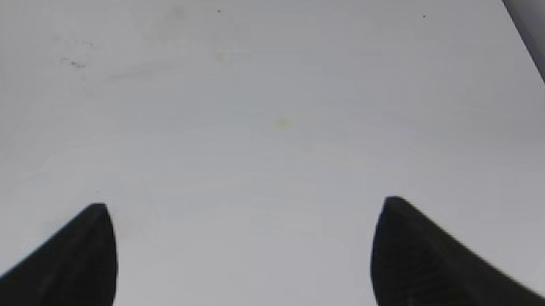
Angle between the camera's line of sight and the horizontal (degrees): 54°
